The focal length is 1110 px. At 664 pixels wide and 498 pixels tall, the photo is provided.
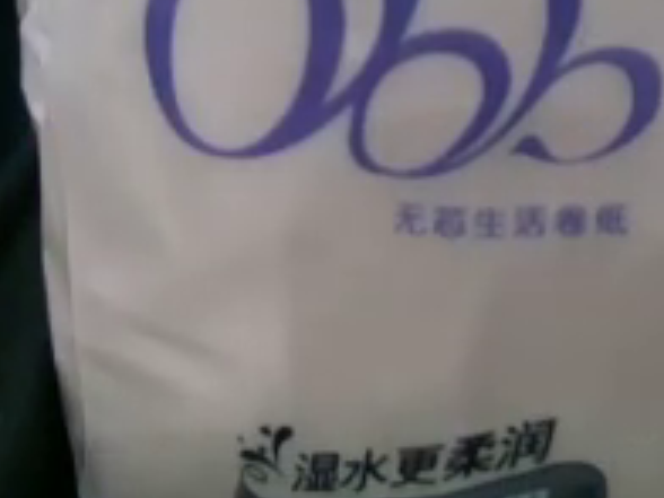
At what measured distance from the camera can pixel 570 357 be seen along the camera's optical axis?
2.77 inches

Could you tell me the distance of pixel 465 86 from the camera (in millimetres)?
62

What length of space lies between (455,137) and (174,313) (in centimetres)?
2.1

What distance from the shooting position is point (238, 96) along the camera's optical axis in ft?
0.211

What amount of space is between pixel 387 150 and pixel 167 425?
2.5cm

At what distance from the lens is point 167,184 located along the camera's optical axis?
2.67 inches

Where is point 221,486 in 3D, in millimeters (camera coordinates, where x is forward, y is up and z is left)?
(76, -15, 7)

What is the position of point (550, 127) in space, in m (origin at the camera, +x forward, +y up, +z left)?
(0.064, 0.007, -0.013)

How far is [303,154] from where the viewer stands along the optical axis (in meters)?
0.065

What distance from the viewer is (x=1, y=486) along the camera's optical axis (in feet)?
0.250

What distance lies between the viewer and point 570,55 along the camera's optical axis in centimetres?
6.2

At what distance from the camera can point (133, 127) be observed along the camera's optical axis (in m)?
0.067

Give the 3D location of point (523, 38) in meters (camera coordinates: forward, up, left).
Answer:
(0.061, 0.012, -0.011)

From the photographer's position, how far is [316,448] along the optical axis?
73mm
